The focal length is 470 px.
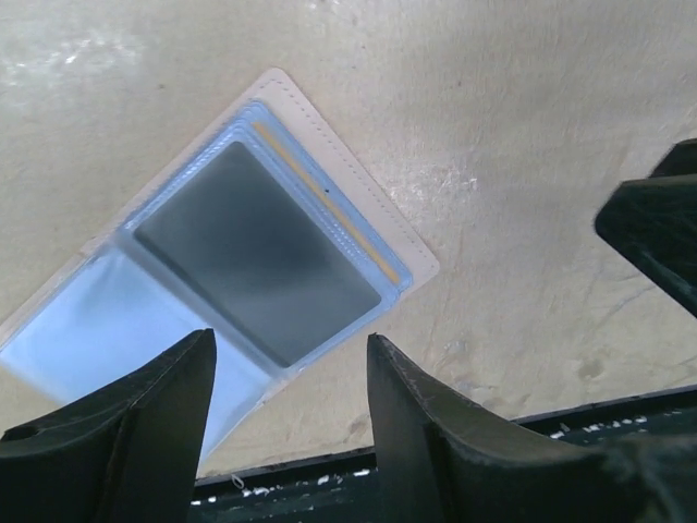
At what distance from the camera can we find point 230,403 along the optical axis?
212 mm

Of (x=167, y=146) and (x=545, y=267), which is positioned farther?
(x=545, y=267)

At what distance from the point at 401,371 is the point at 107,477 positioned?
0.06 m

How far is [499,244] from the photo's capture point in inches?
8.00

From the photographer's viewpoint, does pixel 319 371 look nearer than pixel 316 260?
No

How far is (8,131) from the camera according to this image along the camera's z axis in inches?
5.97

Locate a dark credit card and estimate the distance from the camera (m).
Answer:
(259, 251), 0.183 m

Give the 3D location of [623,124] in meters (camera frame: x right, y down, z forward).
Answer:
(0.107, -0.053, 0.189)

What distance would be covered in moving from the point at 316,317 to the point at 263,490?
11.0 centimetres

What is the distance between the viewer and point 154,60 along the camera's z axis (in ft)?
0.50

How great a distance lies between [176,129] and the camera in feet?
0.53

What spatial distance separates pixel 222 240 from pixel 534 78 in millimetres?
130

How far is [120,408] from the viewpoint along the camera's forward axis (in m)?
0.08

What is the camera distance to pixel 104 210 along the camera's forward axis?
0.554ft

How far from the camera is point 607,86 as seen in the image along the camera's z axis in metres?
0.18

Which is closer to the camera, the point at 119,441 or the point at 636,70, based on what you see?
the point at 119,441

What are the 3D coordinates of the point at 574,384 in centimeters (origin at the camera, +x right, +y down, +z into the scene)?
(11.5, 6.3, 24.6)

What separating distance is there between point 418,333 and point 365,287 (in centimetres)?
3.9
